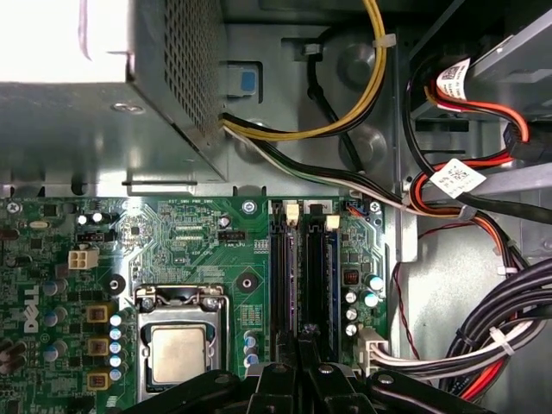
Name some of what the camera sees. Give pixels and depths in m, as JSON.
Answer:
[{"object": "shiny square cpu lid", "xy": [177, 354], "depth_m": 0.187}]

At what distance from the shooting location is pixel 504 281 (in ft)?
0.50

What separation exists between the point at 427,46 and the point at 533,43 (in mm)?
74

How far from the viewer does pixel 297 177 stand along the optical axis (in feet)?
0.68

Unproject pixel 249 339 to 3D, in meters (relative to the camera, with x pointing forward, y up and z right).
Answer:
(0.190, -0.071, -0.014)

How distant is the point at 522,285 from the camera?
0.471 feet

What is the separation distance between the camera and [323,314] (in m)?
0.18

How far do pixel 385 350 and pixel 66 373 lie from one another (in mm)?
175

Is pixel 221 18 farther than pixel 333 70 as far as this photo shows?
No

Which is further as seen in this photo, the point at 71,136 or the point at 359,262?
the point at 359,262

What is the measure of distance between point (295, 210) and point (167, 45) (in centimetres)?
11.9

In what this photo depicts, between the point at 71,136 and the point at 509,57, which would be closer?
the point at 71,136

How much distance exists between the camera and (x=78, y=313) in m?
0.19

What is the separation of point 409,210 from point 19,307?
224mm

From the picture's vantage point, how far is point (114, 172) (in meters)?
0.17

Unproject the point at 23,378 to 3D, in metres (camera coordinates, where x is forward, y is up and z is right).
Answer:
(0.189, -0.093, -0.140)

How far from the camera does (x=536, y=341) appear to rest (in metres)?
0.22

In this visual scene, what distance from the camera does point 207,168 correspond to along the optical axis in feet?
0.49
